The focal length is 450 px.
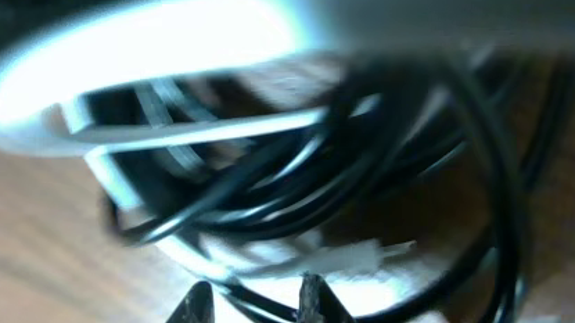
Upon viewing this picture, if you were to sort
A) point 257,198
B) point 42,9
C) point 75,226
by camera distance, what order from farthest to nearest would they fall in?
point 75,226
point 257,198
point 42,9

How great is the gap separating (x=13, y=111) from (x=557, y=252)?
4.20 inches

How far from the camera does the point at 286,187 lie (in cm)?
9.9

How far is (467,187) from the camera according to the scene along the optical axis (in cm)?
9.4

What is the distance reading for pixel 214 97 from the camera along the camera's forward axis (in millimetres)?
106

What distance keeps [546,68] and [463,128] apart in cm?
1.7

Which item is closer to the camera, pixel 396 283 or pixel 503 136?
pixel 503 136

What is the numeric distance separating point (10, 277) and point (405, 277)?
14.0cm

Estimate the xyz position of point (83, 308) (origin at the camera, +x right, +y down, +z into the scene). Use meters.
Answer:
(-0.070, 0.050, 0.148)

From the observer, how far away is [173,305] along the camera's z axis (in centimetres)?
13.3

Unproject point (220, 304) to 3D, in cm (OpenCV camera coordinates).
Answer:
(-1.9, 4.0, 12.6)

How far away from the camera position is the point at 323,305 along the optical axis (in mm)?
80

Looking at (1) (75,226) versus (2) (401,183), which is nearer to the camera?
(2) (401,183)

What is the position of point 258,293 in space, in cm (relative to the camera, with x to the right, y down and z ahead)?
(-0.8, 3.5, 11.9)

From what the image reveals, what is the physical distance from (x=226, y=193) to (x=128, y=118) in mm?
31

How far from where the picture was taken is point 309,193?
9.8 centimetres

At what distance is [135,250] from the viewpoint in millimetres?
131

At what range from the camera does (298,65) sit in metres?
0.10

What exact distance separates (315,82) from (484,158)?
0.118ft

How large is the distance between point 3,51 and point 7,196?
0.09 meters

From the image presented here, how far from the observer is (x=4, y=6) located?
7.4 cm

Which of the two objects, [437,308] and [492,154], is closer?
[492,154]

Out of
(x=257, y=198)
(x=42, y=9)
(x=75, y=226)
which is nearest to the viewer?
(x=42, y=9)
